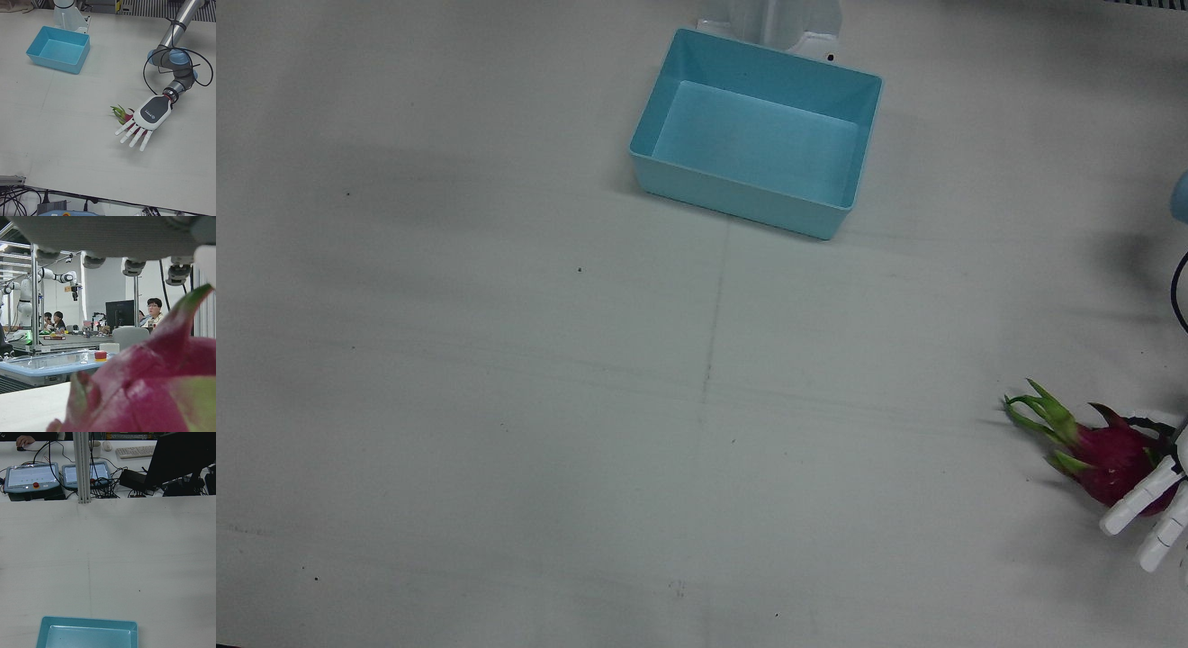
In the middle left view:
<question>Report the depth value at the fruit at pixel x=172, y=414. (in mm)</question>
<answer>~80 mm.</answer>
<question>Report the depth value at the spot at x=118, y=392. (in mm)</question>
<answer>~91 mm.</answer>
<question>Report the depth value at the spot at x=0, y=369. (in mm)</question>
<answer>~643 mm.</answer>
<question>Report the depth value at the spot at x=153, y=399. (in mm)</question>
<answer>~83 mm.</answer>
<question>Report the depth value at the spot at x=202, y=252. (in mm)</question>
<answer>~84 mm.</answer>
